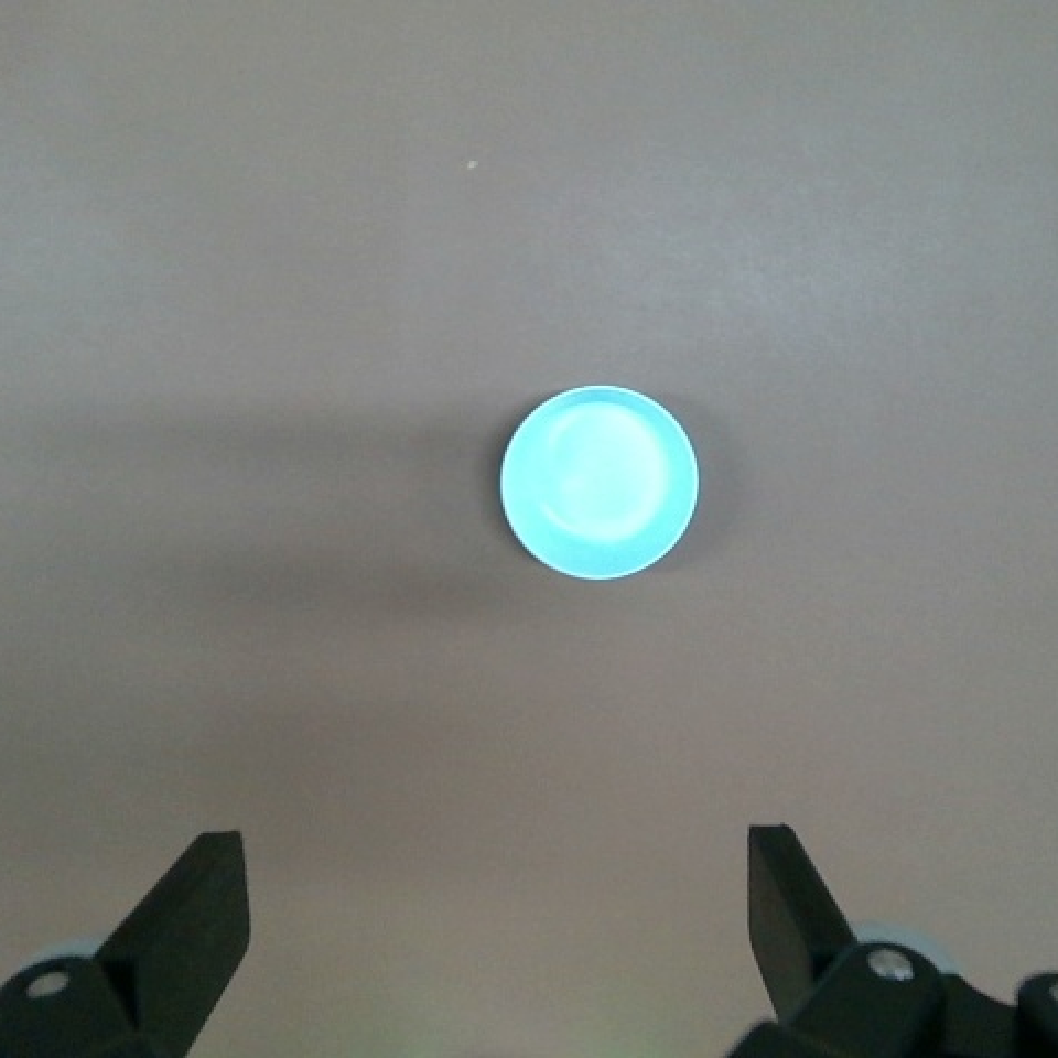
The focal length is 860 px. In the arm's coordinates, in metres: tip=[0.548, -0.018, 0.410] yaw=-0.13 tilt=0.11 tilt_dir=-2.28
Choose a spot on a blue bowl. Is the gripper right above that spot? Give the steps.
Blue bowl: at (600, 479)
Where the gripper would land: (568, 495)
Offset right in the image ≈ 0.021 m
Offset up in the image ≈ 0.010 m
Image right, in the arm's axes = (cos(yaw), sin(yaw)) = (cos(-0.13), sin(-0.13)) = (0.992, -0.130)
Image up, in the arm's axes = (-sin(yaw), cos(yaw)) = (0.130, 0.992)
Move = offset right × image right + offset up × image up = 0.021 × (0.992, -0.130) + 0.010 × (0.130, 0.992) = (0.022, 0.007) m
New position = tip + move = (0.548, -0.018) + (0.022, 0.007) = (0.570, -0.011) m
Length of the move = √(0.022² + 0.007²) = 0.023 m
Lined up (within 0.02 m)? 0.023 ≥ 0.02, so no
